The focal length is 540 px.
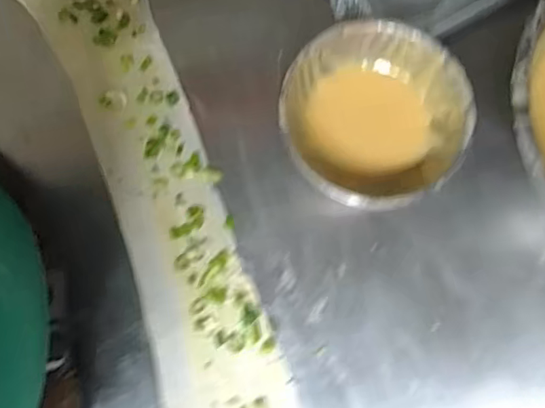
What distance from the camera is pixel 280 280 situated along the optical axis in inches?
20.73

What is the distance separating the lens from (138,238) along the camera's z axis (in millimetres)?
536

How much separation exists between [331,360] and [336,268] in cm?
8.0

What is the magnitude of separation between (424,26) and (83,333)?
42.5 centimetres

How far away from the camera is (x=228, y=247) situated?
1.731ft

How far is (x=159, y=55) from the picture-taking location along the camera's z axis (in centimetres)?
55.6

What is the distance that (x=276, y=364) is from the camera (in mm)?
509

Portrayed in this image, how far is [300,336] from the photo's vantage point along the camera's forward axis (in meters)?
0.516

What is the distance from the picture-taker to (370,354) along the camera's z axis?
0.511 m

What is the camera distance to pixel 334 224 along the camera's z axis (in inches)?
21.22

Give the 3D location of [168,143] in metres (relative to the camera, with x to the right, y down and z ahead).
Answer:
(-0.104, -0.062, 0.539)

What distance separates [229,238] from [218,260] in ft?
0.076

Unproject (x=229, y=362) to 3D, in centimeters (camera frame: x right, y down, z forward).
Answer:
(-3.8, 13.7, 51.1)

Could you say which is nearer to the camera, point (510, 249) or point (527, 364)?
point (527, 364)

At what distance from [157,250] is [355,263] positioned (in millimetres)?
190

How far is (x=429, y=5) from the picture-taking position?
0.531 m

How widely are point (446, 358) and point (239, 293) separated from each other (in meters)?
0.194

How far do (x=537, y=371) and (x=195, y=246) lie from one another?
1.062ft

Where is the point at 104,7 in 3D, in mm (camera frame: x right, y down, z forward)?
(-185, -215, 567)
